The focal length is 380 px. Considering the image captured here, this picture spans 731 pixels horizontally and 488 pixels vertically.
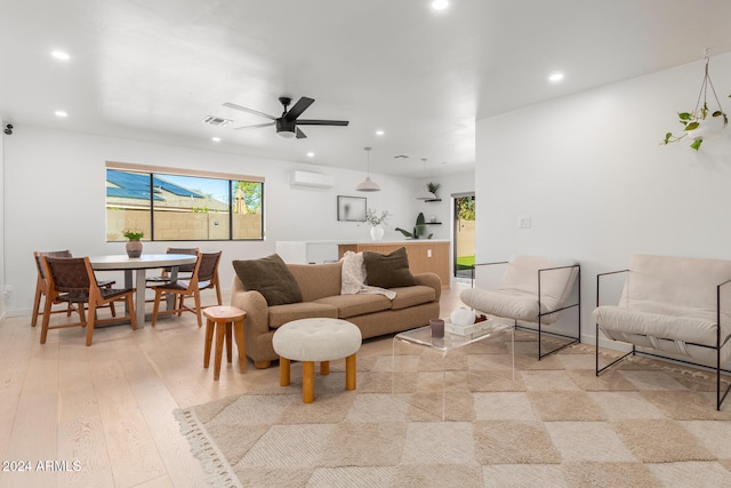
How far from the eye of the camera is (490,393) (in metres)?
2.48

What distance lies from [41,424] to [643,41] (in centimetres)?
456

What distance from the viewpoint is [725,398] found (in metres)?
2.45

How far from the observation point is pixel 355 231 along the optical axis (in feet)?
27.5

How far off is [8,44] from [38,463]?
2.91 metres

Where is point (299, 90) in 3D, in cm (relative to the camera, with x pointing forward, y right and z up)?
(374, -65, 151)

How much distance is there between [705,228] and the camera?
9.87 ft

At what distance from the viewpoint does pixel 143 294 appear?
423 centimetres

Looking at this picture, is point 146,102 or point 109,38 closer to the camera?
point 109,38

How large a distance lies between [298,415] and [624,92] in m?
3.81

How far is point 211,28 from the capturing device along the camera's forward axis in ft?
8.54

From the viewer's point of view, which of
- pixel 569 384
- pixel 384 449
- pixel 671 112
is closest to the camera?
pixel 384 449

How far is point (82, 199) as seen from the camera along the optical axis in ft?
17.1

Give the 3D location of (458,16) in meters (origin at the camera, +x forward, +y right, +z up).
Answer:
(2.46, 0.60, 1.47)

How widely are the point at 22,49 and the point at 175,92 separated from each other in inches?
44.3

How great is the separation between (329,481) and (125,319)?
3669mm

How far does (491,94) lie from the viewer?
3.80 metres

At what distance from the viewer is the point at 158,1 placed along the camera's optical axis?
2.29m

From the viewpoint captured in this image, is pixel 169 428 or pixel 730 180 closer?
pixel 169 428

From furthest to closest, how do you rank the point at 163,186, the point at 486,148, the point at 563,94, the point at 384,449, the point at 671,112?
1. the point at 163,186
2. the point at 486,148
3. the point at 563,94
4. the point at 671,112
5. the point at 384,449

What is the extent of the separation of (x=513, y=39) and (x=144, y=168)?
5.29 m

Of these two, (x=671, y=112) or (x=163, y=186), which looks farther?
(x=163, y=186)

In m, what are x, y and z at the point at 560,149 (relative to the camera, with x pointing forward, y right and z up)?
(3.88, 1.99, 0.97)
